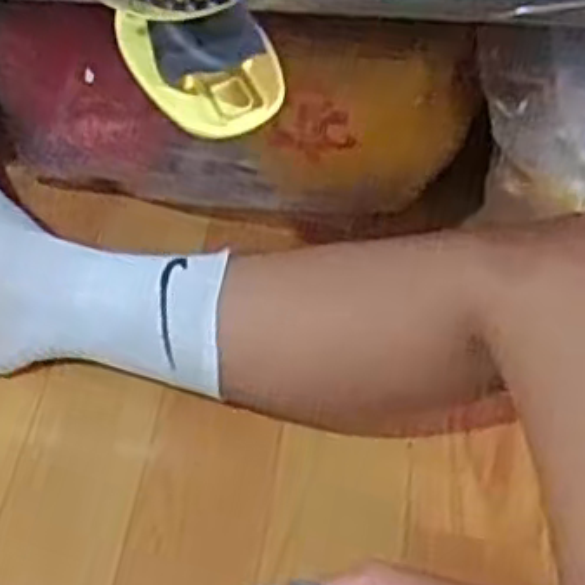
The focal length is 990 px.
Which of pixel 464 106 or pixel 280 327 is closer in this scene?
pixel 280 327

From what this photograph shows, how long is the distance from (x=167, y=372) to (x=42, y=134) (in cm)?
21.3

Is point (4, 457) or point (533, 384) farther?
point (4, 457)

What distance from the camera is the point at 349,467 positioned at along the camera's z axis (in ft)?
2.13

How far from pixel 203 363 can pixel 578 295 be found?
234mm

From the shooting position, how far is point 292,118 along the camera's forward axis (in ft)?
2.20

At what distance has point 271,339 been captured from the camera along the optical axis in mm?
602

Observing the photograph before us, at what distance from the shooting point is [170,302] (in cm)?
63.8

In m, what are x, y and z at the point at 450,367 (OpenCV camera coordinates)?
(0.087, 0.041, 0.586)

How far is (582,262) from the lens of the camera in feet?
1.82

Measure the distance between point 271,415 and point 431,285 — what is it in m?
0.15

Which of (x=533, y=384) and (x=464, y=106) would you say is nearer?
(x=533, y=384)

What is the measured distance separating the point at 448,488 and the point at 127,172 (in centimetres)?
31.8

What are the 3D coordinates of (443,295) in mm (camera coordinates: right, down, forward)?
(82, 1, 573)

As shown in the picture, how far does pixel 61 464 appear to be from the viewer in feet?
2.09

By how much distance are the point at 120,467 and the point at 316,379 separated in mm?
142

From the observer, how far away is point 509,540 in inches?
24.58

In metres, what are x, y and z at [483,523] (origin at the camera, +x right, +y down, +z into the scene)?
(0.112, 0.138, 0.631)

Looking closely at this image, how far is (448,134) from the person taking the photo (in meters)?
0.70

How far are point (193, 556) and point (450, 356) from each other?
199mm

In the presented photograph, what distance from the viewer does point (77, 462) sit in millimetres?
638
